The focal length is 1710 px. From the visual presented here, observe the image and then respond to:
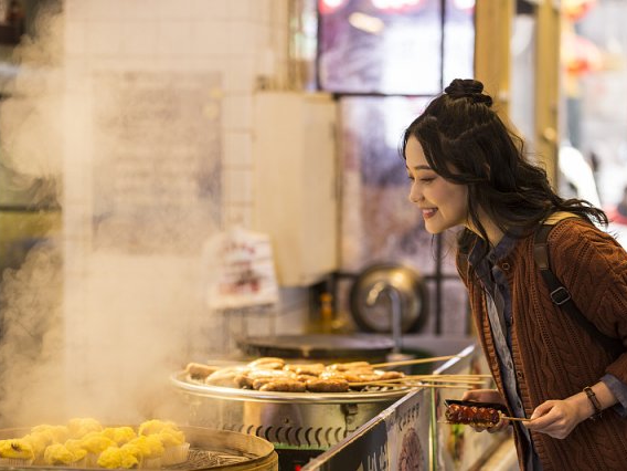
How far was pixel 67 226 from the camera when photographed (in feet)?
29.6

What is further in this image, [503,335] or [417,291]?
[417,291]

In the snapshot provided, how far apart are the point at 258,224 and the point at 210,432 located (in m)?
4.77

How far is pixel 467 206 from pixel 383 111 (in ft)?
20.9

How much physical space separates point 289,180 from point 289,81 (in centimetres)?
73

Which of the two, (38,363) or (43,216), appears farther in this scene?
(43,216)

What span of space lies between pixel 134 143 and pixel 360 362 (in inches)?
137

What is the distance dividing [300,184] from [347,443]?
17.9ft

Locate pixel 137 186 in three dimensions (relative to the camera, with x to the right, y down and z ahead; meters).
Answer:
(-0.92, -0.26, 8.93)

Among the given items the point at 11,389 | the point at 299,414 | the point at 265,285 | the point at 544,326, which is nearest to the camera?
the point at 544,326

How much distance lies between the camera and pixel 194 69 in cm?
895

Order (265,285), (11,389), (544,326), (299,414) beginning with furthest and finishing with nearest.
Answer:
(265,285) > (11,389) > (299,414) > (544,326)

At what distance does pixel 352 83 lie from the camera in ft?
34.2

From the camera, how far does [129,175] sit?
29.4 feet

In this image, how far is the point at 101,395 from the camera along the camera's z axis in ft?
23.4

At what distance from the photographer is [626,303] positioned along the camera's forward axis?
12.5 feet

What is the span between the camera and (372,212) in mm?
10448

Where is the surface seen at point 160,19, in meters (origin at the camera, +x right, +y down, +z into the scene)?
(-0.80, -1.12, 8.93)

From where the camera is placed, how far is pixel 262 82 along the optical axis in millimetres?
9050

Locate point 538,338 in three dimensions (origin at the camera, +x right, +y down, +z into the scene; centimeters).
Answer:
(52, 24, 396)

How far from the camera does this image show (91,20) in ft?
29.2

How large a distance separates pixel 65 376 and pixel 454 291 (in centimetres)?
273

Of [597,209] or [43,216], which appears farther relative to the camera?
[43,216]
